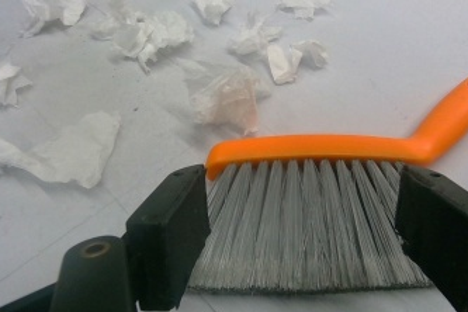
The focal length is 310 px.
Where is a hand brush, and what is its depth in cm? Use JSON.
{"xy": [302, 238], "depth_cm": 12.0}
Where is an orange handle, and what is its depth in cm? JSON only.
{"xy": [460, 108], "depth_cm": 18.5}
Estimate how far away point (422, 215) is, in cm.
8.4
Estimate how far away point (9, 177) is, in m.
0.163
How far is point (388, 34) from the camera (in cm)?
25.6
